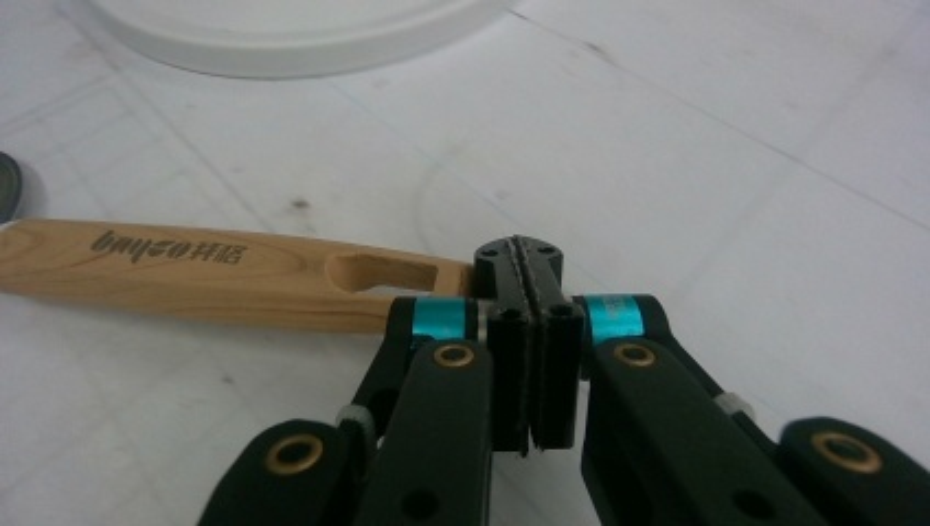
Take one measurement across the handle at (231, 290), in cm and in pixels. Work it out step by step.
Real size ≈ 2.0 cm
Endpoints: (229, 321), (237, 234)
Size in pixels = sqrt((237 - 229)^2 + (321 - 234)^2) = 87 px
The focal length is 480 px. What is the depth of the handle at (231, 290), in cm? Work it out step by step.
Distance = focal length * real size / size in pixels = 480 * 2.0 / 87 = 11.0 cm
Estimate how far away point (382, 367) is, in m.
0.07
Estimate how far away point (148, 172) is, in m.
0.15
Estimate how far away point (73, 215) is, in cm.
13.9
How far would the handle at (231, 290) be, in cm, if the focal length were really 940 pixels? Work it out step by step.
Distance = focal length * real size / size in pixels = 940 * 2.0 / 87 = 21.6 cm
